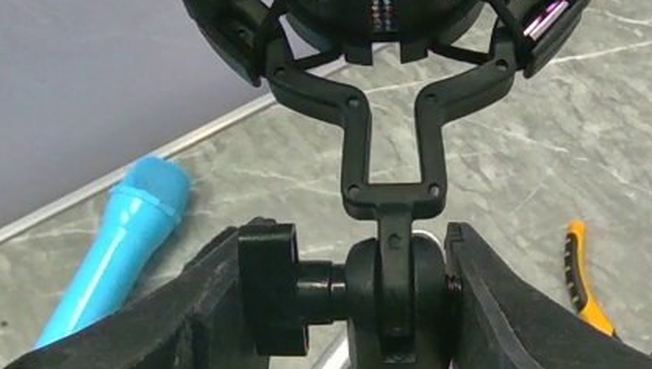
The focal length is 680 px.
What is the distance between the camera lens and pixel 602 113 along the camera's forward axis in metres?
0.489

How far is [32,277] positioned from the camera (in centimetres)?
48.4

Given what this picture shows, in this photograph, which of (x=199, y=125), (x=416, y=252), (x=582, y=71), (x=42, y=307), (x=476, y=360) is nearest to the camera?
(x=476, y=360)

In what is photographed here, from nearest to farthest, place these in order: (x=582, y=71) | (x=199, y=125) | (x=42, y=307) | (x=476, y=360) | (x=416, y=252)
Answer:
(x=476, y=360)
(x=416, y=252)
(x=42, y=307)
(x=582, y=71)
(x=199, y=125)

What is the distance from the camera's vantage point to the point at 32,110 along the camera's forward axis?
1.592 ft

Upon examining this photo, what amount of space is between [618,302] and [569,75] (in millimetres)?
186

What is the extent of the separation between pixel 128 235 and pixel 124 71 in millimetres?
126

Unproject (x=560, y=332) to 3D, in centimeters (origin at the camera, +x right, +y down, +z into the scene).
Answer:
(2.9, 1.8, 8.4)

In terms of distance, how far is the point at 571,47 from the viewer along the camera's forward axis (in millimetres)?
525

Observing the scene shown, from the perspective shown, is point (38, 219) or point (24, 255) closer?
point (24, 255)

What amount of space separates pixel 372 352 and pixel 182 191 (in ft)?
1.215

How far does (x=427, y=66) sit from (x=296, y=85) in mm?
419

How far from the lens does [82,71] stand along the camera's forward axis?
0.480 m

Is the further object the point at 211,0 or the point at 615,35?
the point at 615,35

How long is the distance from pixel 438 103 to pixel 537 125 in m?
0.395

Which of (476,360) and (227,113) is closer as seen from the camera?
(476,360)

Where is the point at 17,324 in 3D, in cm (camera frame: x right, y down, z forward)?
(-20.0, 9.1, 46.6)

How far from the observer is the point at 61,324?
425 mm

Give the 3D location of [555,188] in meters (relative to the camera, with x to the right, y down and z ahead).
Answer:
(0.161, 0.003, 0.462)

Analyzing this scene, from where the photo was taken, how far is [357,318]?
11.5 cm

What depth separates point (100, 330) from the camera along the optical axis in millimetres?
91

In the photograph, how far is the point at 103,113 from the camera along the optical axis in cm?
51.5

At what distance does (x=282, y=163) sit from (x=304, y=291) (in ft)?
1.278
